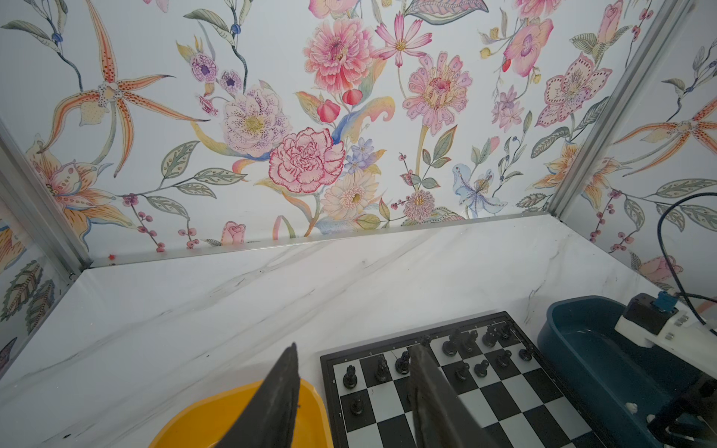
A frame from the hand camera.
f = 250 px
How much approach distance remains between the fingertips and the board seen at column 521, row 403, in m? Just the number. 0.121
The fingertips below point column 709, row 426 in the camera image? no
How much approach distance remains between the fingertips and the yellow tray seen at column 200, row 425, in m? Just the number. 0.082
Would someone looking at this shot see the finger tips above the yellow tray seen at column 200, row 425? yes
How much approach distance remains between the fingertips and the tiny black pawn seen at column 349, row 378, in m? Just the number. 0.133
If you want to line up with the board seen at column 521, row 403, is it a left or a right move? right
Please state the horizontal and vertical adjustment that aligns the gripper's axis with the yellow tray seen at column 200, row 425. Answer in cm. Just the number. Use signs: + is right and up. [-15.7, -20.6]
